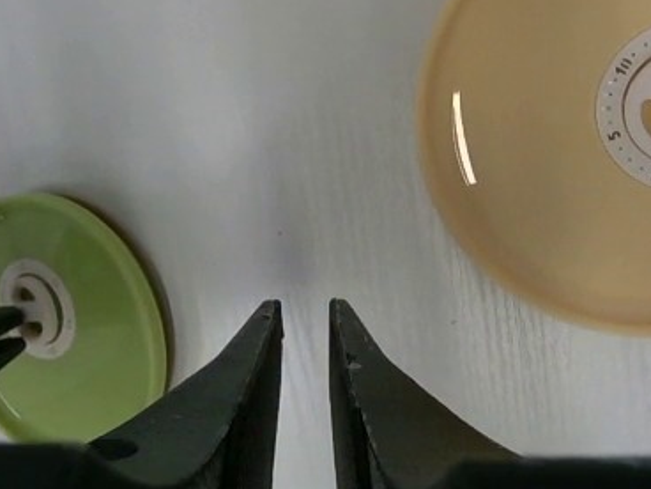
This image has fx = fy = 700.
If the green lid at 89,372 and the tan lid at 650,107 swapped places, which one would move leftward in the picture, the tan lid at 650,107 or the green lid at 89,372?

the tan lid

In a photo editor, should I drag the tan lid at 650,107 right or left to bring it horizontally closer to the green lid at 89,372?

left

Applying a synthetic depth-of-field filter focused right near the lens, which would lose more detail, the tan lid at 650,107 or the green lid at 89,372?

the green lid

